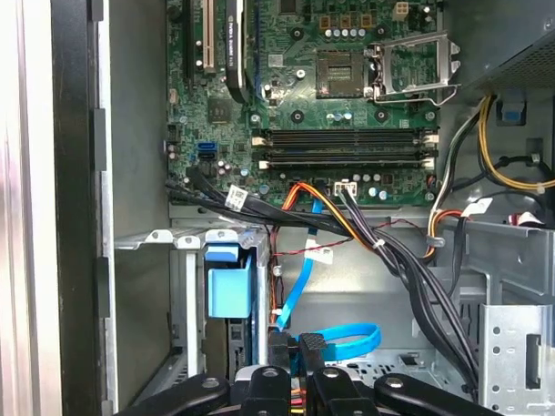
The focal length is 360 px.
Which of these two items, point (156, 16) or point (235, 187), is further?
point (156, 16)

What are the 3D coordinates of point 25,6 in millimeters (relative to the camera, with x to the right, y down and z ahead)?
(-254, -202, 355)

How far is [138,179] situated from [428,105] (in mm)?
253

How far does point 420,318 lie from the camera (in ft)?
0.760

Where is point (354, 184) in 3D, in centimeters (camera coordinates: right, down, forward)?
(6.5, -2.0, 30.5)

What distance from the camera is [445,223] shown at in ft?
0.973

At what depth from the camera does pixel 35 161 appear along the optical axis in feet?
1.177

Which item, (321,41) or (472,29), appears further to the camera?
(321,41)

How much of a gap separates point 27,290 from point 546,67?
48.9 centimetres

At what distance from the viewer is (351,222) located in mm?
279

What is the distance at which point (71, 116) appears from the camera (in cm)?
17.7

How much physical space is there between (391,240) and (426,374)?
0.137 m

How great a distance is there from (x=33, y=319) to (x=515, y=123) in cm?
50.8

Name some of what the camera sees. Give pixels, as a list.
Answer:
- looped blue data cable (341, 338)

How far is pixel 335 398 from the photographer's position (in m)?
0.097

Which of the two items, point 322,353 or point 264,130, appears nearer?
point 322,353

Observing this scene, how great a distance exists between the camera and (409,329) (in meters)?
0.347

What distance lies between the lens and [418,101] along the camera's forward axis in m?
0.317
